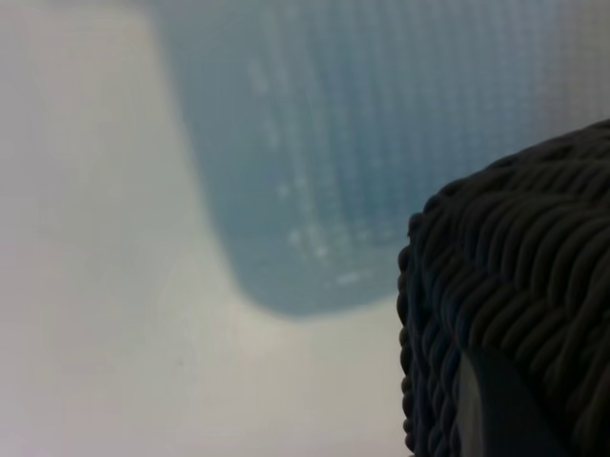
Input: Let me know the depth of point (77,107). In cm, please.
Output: 20.7
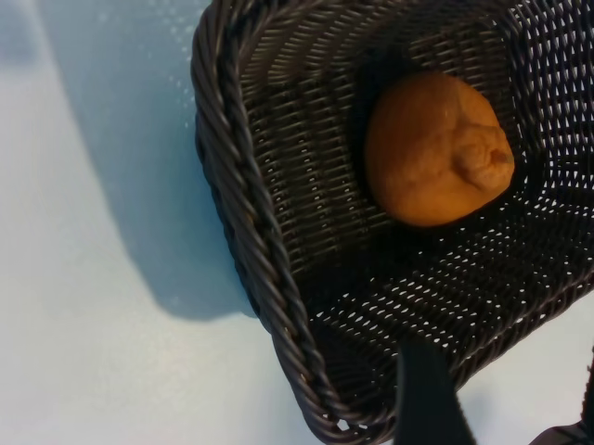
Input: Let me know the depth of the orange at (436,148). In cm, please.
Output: 25.3
